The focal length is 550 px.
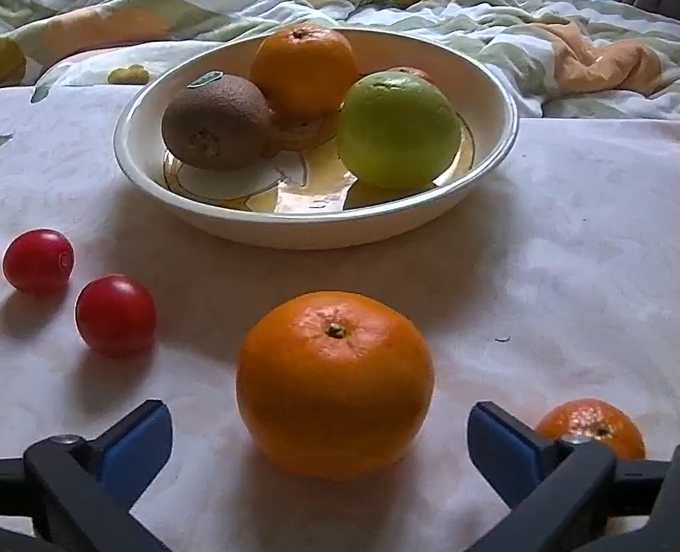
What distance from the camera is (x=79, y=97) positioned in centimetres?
36.2

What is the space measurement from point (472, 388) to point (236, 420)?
3.14 inches

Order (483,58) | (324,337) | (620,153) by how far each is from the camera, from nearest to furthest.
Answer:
(324,337) → (620,153) → (483,58)

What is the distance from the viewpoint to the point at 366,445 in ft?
0.445

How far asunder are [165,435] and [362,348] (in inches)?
2.03

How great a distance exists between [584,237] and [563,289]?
3.7 cm

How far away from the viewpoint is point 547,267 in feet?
0.727

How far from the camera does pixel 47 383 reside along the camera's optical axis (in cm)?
18.8

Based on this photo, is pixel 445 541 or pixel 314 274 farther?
pixel 314 274

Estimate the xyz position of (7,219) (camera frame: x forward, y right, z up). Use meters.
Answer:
(0.261, -0.179, 0.031)

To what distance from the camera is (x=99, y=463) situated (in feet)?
0.308

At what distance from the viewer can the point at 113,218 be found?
0.256m

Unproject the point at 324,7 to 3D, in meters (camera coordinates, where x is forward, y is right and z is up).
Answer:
(0.947, -0.025, 0.498)

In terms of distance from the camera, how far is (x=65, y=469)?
78 mm

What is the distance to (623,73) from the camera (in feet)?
2.370

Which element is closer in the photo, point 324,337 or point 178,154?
point 324,337

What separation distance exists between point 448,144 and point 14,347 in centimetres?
20.0

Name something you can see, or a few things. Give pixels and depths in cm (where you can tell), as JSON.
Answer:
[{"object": "bench", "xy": [607, 236], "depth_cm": 23.4}, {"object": "green apple", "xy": [398, 128], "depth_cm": 22.4}, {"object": "fuzzy brown kiwi", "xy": [215, 120], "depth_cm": 24.1}, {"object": "small mandarin", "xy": [593, 427]}]
